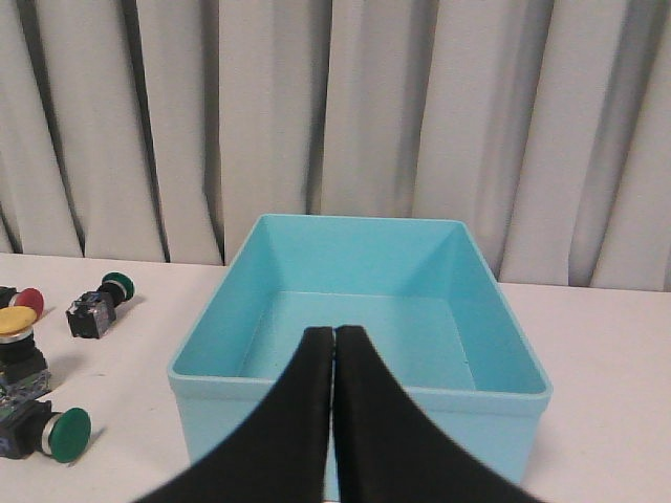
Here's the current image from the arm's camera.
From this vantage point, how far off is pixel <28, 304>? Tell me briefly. Pixel <28, 304> sits about 542 mm away.
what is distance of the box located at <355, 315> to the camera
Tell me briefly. 572 mm.
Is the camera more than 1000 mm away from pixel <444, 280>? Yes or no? no
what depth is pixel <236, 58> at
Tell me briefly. 558 mm or so.
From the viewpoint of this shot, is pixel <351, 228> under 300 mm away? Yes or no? no
